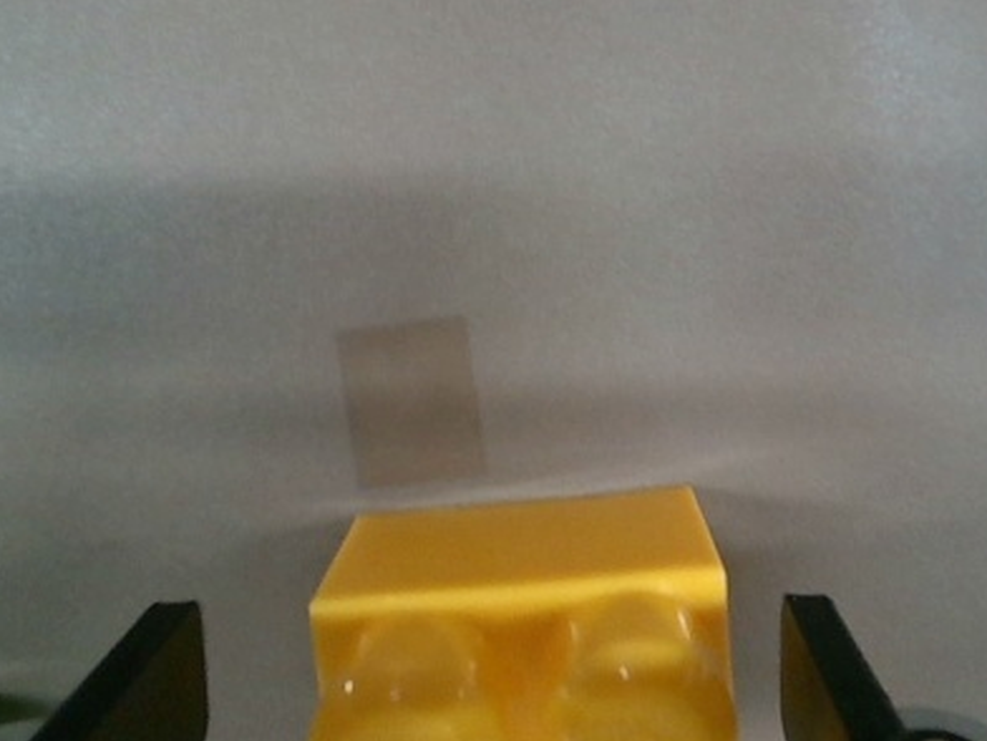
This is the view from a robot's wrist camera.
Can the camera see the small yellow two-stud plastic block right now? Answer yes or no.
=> yes
